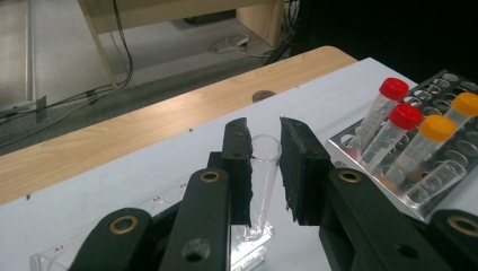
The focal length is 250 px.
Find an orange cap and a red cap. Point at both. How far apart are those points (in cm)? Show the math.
Orange cap: at (436, 128), depth: about 18.6 cm
Red cap: at (405, 114), depth: about 18.6 cm
Difference in the image plane: about 2.6 cm
Depth difference = 18.6 - 18.6 = 0.0 cm
Straight-line distance = sqrt(difference in the image plane^2 + depth difference^2) = sqrt(2.6^2 + 0.0^2) = 2.6 cm
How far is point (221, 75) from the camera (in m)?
1.649
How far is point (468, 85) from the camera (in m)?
0.318
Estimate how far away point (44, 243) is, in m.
0.241
